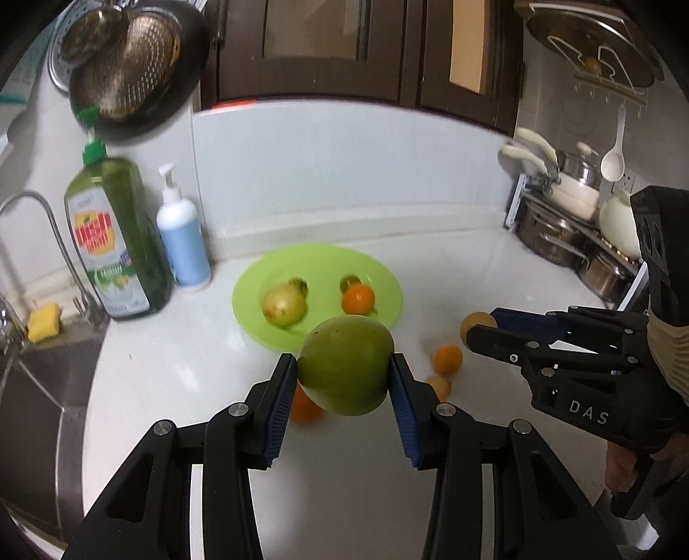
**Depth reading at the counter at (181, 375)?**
Approximately 9.6 in.

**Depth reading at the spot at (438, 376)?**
Approximately 9.5 in.

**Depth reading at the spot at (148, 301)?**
Approximately 11.4 in.

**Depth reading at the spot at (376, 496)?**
Approximately 6.6 in.

